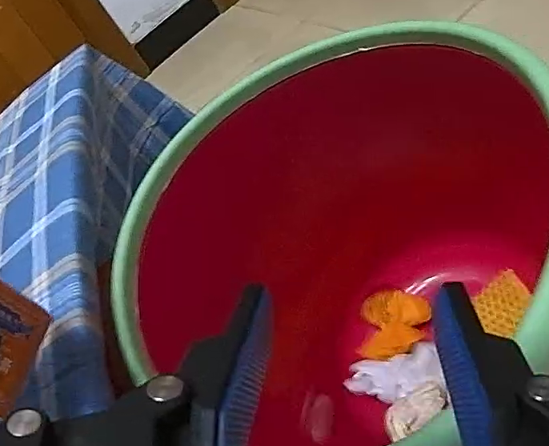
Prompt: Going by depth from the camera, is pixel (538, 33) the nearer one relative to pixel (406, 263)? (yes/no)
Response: no

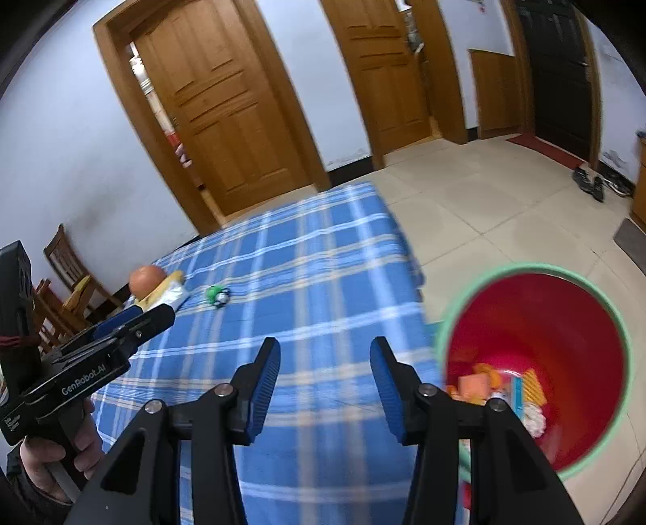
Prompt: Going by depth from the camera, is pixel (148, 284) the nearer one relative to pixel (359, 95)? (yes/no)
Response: yes

